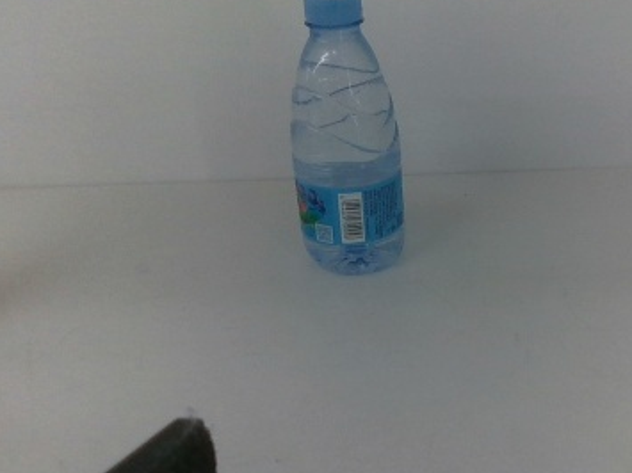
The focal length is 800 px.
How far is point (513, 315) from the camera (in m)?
0.460
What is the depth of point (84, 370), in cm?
42.7
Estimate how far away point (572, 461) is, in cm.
35.6
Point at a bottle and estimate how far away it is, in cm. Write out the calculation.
Location: (342, 128)
Opposite edges: (292, 135), (395, 127)
Span in pixels = √((395 − 292)² + (135 − 127)²) = 103 px
Real span ≈ 6.1 cm
Depth = focal length × real span / span in pixels = 800 × 6.1 / 103 = 47.4 cm
